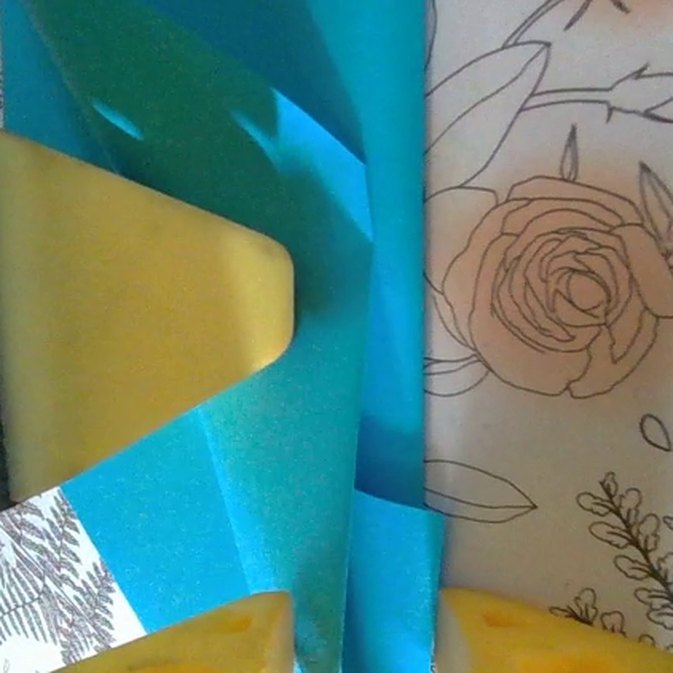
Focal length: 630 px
Aligning with the paper at (306, 479). Lateral correction? Vertical correction in m? Answer in a sentence.
Centering the claw on the paper at (306, 479) means moving it 0.009 metres to the left and 0.017 metres up.
How much farther forward along the tool axis is the paper at (306, 479) than the fingertips in m? Answer in a sentence.
To be level with the paper at (306, 479), the gripper must still advance 0.012 metres.
